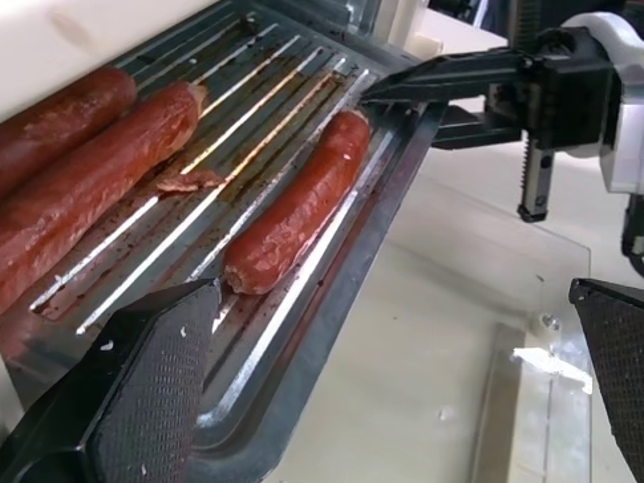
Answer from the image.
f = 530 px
Find the distance between the silver sausage tray near (307,339) and the point at (247,309).
A) 5 millimetres
B) 10 millimetres
C) 21 millimetres
Answer: C) 21 millimetres
Tell me which of the point at (420,368) and the silver sausage tray near (307,339) is more distant from the lens.
A) the point at (420,368)
B) the silver sausage tray near (307,339)
Answer: A) the point at (420,368)
Looking at this photo, what's the depth of the point at (242,94)?
A) 104 millimetres
B) 220 millimetres
Answer: B) 220 millimetres
Which is closer to where the photo was taken from, the point at (570,462) or the point at (160,203)?
A) the point at (160,203)
B) the point at (570,462)
Answer: A) the point at (160,203)
Estimate how far from the lens the point at (36,80) is.
A) 108 millimetres
B) 70 millimetres
C) 167 millimetres
D) 258 millimetres
Answer: B) 70 millimetres
Give me the range from the camera to the point at (588,109).
A) 200 millimetres
B) 133 millimetres
C) 59 millimetres
D) 88 millimetres
Answer: A) 200 millimetres
how far away is the point at (160,203) from the point at (570,462)
A) 207 millimetres
B) 454 millimetres
Answer: A) 207 millimetres
What distance separates the point at (247,309) from the camera?
A) 67 millimetres
B) 152 millimetres
C) 228 millimetres
D) 101 millimetres
Answer: B) 152 millimetres
